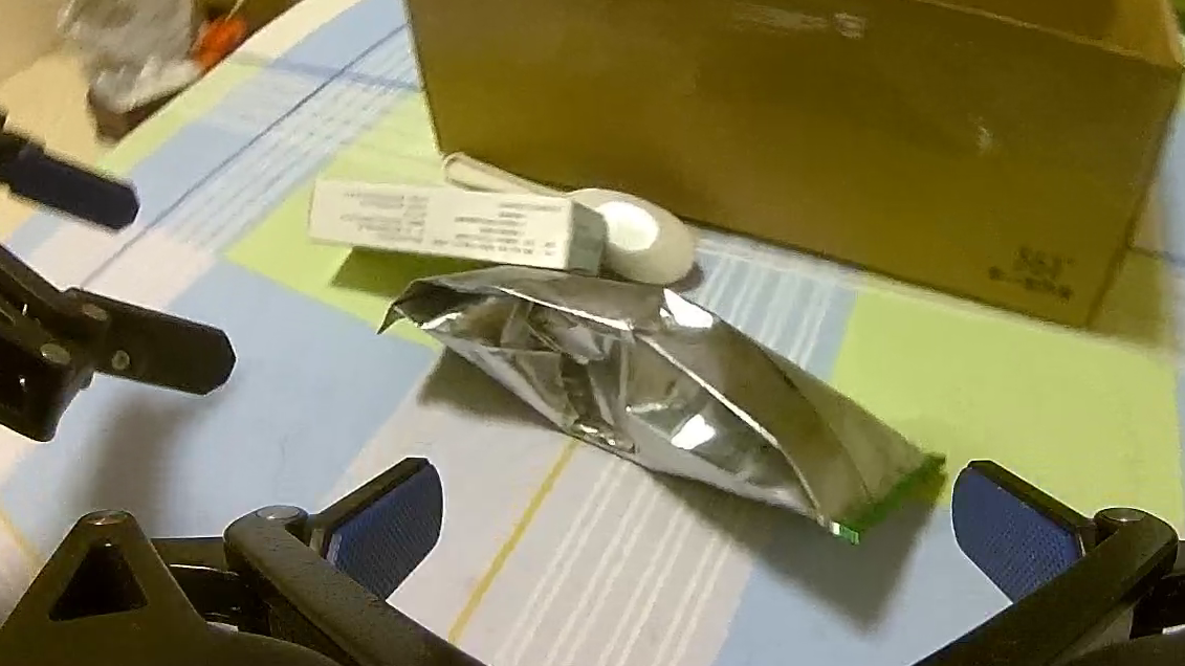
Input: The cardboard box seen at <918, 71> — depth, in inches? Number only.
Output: 10.5
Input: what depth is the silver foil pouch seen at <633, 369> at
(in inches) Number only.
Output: 9.4
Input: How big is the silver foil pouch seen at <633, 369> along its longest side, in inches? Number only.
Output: 6.9
